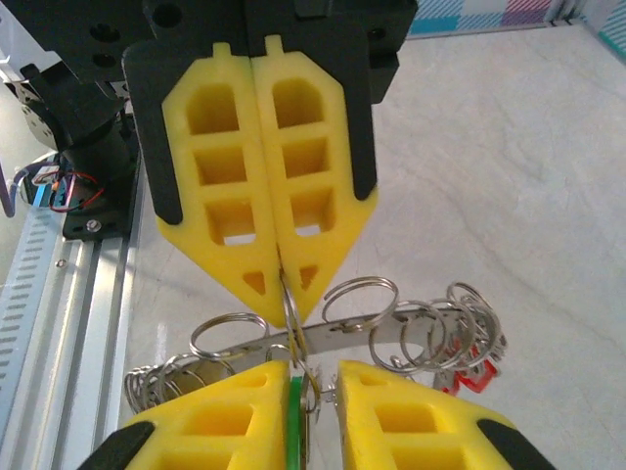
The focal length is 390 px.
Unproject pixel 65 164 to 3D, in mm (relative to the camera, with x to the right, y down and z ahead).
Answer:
(-285, -84, 447)

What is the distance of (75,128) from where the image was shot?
1.169 feet

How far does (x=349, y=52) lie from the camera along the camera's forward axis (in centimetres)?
8.1

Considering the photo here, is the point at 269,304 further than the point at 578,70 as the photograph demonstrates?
No

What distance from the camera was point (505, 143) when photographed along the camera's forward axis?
48.5cm

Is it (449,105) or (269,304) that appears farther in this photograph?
(449,105)

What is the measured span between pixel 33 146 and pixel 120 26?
1.684 feet

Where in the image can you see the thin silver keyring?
(288,305)

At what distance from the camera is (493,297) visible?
36.7cm

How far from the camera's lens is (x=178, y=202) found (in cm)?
8.2

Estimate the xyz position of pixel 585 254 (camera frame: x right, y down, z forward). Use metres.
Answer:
(0.286, 0.018, 0.393)

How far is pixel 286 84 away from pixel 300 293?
4.6 cm

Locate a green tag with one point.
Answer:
[294, 421]

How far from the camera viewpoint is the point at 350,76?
8.2cm

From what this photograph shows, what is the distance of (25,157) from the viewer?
482 millimetres

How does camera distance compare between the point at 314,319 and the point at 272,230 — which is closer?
the point at 272,230

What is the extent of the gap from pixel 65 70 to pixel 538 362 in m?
0.487

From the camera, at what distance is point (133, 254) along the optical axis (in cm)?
39.8

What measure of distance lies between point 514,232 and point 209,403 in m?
0.415
